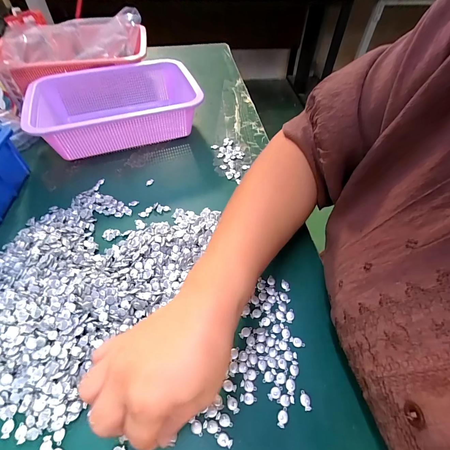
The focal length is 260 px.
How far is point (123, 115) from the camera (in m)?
0.424
